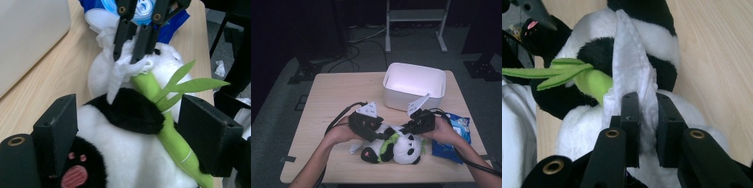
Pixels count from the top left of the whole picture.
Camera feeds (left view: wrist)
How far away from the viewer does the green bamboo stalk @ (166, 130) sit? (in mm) 141
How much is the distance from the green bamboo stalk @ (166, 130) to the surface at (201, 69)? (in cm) 21.8
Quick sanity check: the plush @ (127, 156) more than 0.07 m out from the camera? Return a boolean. True
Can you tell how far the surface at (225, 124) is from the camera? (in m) 0.068
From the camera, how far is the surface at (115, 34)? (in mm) 149
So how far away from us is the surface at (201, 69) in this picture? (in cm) 31.8
